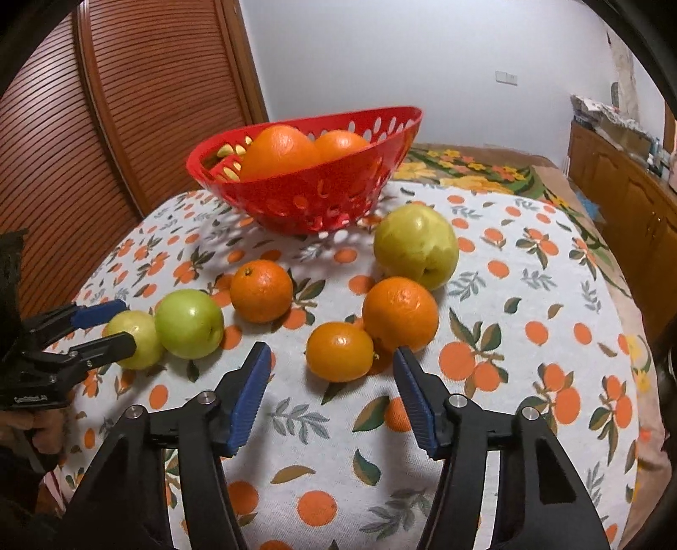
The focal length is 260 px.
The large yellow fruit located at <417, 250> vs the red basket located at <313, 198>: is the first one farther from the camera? nope
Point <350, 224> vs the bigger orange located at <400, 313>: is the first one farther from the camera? yep
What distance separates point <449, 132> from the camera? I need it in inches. 63.9 inches, roughly.
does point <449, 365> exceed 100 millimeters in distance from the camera yep
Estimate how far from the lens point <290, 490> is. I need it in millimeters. Roughly 105 millimeters.
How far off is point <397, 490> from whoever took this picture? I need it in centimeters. The depth is 9.8 centimeters.
